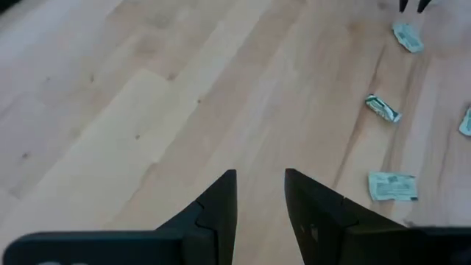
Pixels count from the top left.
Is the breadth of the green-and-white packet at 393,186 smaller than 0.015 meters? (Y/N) N
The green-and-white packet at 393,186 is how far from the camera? 279 millimeters or so.
